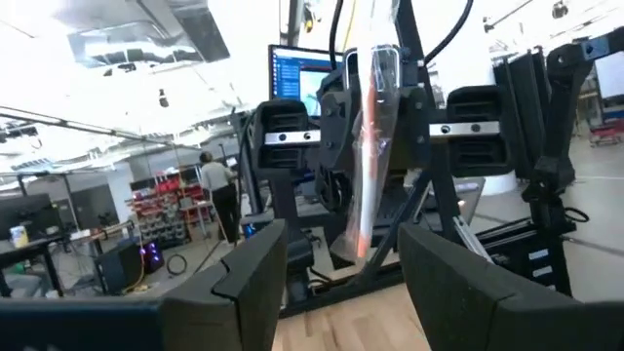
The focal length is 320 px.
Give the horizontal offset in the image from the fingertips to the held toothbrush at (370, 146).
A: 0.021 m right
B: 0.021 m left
A

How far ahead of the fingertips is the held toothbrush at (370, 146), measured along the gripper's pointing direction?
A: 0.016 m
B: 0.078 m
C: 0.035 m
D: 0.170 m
B

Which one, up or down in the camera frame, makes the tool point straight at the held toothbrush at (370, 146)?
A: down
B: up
B

